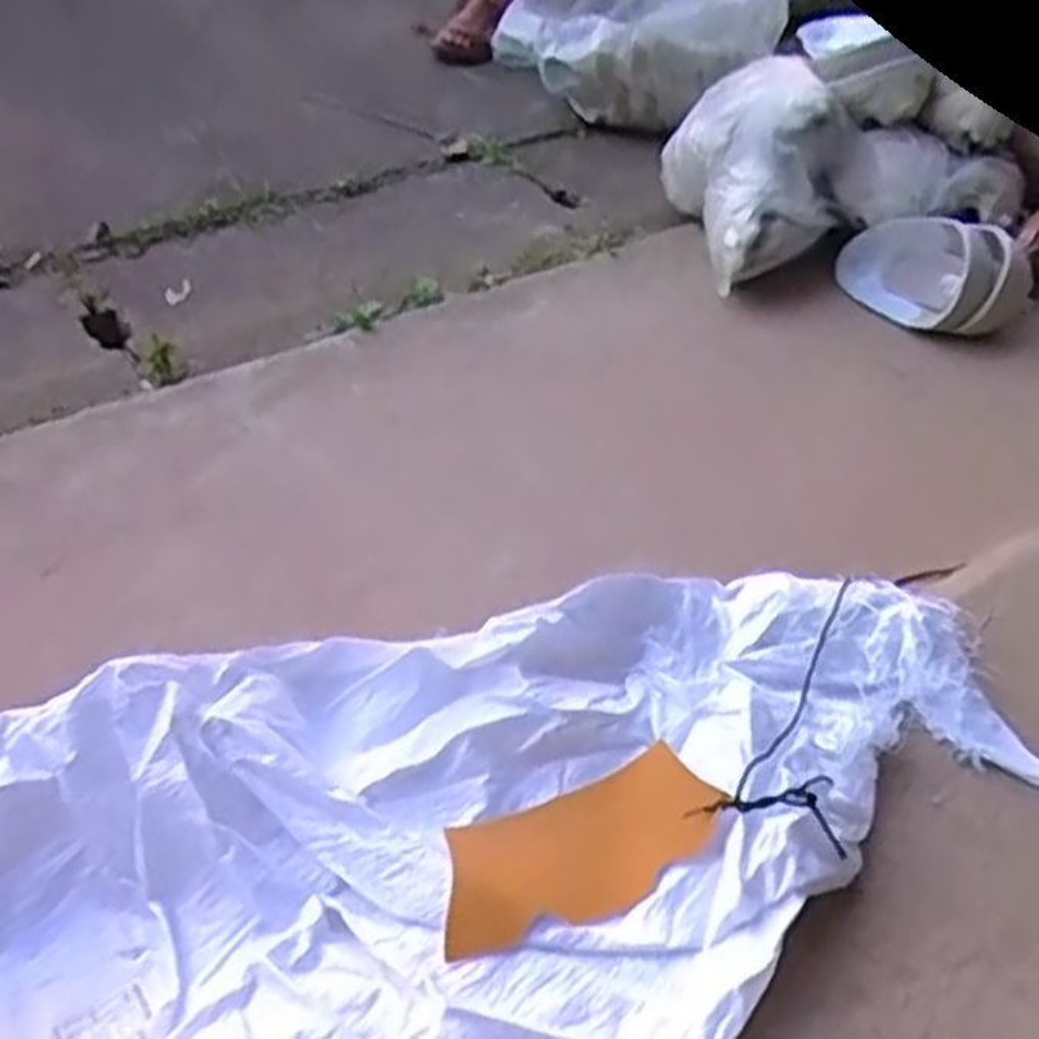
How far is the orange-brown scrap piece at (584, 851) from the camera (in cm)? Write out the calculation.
Endpoints: (447, 913), (723, 796)
Physical size ≈ 23.3 cm
Size in the image = √((723 − 447)² + (913 − 796)²) = 300 px
Focal length ≈ 1090 px
Distance = focal length × physical size / size in the image = 1090 × 23.3 / 300 = 84.7 cm
